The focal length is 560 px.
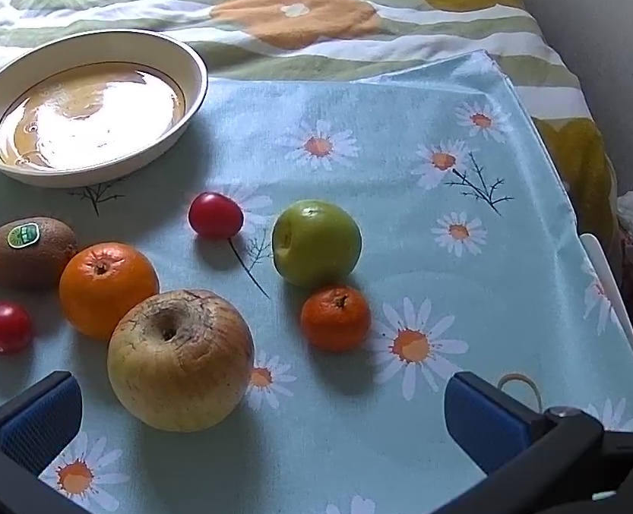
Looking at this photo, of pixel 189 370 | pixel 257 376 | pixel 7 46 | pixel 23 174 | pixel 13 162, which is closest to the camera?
pixel 189 370

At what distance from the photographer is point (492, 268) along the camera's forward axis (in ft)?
1.235

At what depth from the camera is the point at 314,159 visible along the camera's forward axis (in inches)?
16.92

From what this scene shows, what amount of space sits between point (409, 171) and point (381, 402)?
19.3 centimetres

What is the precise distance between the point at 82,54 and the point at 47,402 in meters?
0.456

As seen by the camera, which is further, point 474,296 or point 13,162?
point 13,162

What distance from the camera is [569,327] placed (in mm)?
340

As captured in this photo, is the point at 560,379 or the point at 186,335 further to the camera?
the point at 560,379

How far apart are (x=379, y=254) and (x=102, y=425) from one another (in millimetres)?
205

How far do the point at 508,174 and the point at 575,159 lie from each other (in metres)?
0.351

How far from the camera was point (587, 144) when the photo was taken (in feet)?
2.366

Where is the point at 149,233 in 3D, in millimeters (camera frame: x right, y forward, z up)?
(-113, 372, 16)

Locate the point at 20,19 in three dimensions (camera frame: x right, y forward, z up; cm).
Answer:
(-55.5, 90.6, 45.6)

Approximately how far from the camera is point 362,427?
11.79 inches

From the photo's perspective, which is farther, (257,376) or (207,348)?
(257,376)

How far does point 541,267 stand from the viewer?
0.379 m

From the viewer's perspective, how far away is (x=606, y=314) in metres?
0.318

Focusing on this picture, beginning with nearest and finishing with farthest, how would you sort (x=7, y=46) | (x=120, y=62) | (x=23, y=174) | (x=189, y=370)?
(x=189, y=370) → (x=23, y=174) → (x=120, y=62) → (x=7, y=46)

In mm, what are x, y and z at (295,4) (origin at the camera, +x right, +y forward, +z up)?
(-29, 940, 448)

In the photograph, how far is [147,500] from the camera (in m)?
0.261

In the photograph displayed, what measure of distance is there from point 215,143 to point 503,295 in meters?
0.244

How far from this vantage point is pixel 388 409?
308mm

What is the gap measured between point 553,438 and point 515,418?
20 mm
